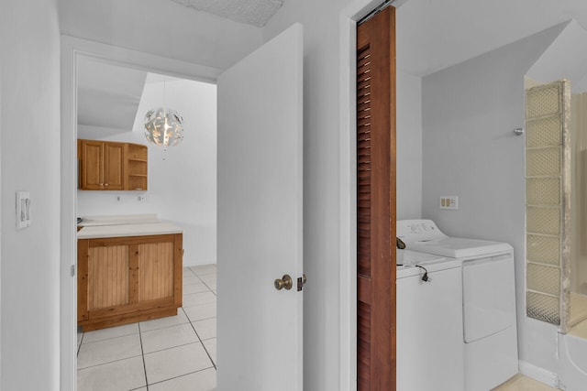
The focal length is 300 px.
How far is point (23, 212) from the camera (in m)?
0.686
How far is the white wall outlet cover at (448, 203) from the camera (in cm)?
252.5
